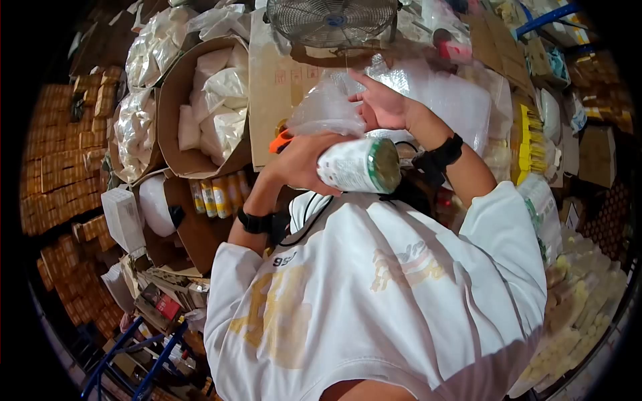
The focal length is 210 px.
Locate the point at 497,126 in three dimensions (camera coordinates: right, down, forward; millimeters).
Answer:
(700, -347, 635)

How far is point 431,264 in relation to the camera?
0.230m

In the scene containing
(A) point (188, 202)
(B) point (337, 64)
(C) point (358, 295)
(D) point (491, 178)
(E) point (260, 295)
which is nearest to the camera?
(C) point (358, 295)

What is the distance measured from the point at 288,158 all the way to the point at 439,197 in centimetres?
113.9

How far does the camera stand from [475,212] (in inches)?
12.52

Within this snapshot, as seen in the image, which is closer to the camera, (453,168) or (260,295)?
(260,295)

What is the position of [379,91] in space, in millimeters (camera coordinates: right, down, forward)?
(75, -198, 309)

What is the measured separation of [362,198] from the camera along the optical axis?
445 millimetres

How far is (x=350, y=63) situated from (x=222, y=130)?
0.804 m

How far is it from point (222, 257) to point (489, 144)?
0.978 metres

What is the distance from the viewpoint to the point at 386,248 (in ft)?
0.948

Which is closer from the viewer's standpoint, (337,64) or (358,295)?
(358,295)

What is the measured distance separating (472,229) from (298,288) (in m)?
0.317

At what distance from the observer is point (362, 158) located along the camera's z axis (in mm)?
281

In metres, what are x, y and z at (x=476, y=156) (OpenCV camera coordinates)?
(0.257, -0.091, 0.304)

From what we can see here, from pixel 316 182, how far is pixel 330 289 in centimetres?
18.2

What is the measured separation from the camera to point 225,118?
103.0cm

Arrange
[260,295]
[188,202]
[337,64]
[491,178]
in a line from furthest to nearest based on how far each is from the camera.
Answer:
[188,202] → [337,64] → [491,178] → [260,295]

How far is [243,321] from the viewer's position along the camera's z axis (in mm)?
213

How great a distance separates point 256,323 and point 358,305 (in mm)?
135

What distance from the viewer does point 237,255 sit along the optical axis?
1.089 ft

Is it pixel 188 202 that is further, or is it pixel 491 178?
pixel 188 202

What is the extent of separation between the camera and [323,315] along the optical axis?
0.691ft
